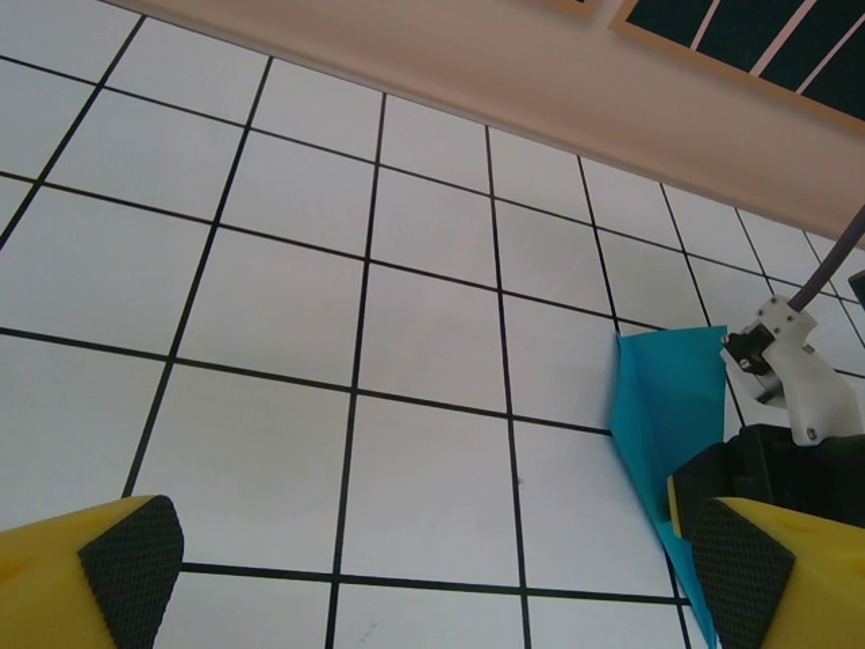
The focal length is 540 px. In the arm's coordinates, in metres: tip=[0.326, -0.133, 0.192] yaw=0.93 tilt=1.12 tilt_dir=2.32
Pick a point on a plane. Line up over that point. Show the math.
Plane: at (668, 406)
Going straight down, the gripper lands at: (286, 634)
Error right in the picture ≈ 0.235 m
Error up in the picture ≈ 0.147 m
Picture right, in the arm's axes = (cos(yaw), sin(yaw)) = (cos(0.93), sin(0.93)) = (0.598, 0.802)
Picture up, in the arm's axes = (-sin(yaw), cos(yaw)) = (-0.802, 0.598)
Move = error right * picture right + error up * picture up = 0.235 * (0.598, 0.802) + 0.147 * (-0.802, 0.598) = (0.023, 0.276) m
Goal = tip + move = (0.326, -0.133) + (0.023, 0.276) = (0.349, 0.143) m
Length of the move = sqrt(0.023^2 + 0.276^2) = 0.277 m
Already lined up (within 0.02 m)? 0.277 >= 0.02, so no
